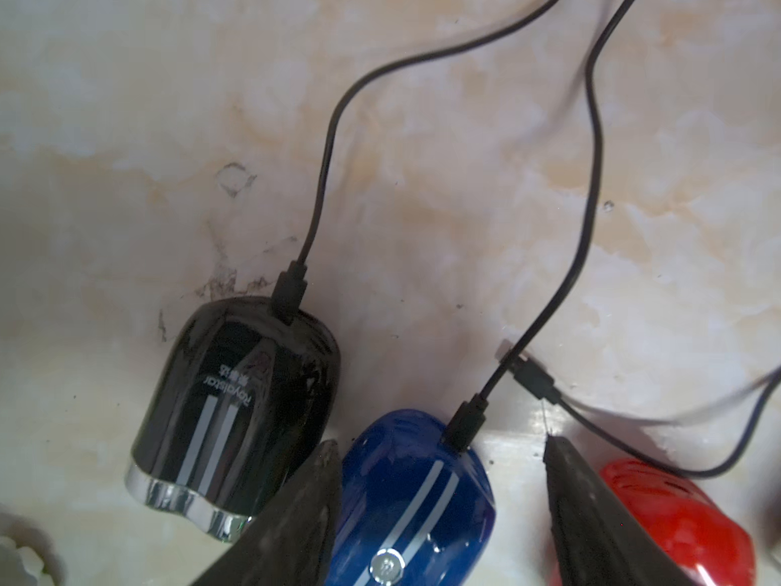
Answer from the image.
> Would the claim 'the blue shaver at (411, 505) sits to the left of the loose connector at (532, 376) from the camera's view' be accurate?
Yes.
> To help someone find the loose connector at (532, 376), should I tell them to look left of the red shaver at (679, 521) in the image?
Yes.
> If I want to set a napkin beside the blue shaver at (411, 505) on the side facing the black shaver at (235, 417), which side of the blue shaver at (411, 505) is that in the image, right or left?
Left.
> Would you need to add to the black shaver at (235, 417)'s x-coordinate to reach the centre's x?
Yes.
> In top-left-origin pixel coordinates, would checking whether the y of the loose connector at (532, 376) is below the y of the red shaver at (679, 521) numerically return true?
Yes.
